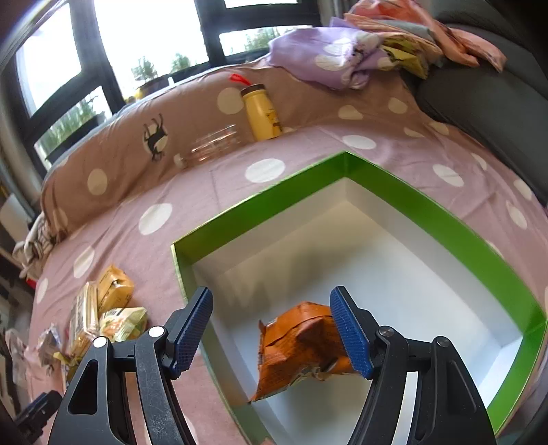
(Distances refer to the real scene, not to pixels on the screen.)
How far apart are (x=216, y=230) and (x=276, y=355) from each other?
0.12m

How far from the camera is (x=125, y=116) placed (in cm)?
37.2

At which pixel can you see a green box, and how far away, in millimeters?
(428, 212), 143 millimeters

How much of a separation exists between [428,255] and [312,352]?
0.15 metres

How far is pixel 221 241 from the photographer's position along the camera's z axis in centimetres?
19.7

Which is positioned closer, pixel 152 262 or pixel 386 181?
pixel 386 181

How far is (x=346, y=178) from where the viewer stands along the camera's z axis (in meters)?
0.23

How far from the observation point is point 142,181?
440mm

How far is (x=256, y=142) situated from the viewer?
1.389 feet

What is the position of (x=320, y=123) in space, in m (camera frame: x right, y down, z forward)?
(0.112, -0.263, 0.444)

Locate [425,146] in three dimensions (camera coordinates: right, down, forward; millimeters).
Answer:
(325, -188, 335)

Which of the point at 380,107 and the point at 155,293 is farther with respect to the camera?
the point at 380,107

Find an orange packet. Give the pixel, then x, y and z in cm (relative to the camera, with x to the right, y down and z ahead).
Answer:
[301,349], at (1.7, 6.7, 11.0)

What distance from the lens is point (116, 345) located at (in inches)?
2.44

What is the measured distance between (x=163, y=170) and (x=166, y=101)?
0.574 ft

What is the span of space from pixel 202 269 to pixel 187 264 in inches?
0.97

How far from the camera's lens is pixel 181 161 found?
0.43 metres

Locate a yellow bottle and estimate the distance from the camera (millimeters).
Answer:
[262,115], 410 millimeters

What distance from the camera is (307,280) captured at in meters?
0.20

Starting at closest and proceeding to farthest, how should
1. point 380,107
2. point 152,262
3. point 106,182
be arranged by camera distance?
point 152,262, point 106,182, point 380,107
